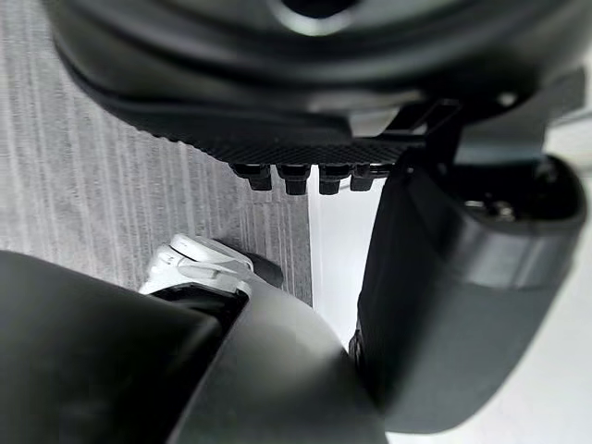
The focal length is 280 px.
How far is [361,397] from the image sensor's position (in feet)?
0.229

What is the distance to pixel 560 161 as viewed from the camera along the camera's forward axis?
1.80 inches

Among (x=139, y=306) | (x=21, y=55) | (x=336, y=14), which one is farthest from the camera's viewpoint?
(x=21, y=55)

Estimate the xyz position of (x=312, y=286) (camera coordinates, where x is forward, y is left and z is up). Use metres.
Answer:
(0.728, -0.011, -0.134)

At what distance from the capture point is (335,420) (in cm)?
6.1

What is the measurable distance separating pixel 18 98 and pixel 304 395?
0.807 m

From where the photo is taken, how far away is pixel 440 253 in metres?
0.044

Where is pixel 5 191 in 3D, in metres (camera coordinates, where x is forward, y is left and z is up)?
(0.540, 0.610, 0.088)

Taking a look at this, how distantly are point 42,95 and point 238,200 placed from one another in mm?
433

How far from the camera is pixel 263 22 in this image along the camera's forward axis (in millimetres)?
39

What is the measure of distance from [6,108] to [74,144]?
139 millimetres

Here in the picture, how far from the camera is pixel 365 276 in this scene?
0.237ft

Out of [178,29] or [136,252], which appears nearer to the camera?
[178,29]

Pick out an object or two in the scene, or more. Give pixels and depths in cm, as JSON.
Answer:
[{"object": "grey striped floor", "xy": [110, 186], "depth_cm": 58.6}]

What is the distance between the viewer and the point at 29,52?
53.5 cm

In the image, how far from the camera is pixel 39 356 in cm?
4.9

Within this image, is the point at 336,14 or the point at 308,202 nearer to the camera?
the point at 336,14

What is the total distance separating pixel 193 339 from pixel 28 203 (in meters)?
0.737
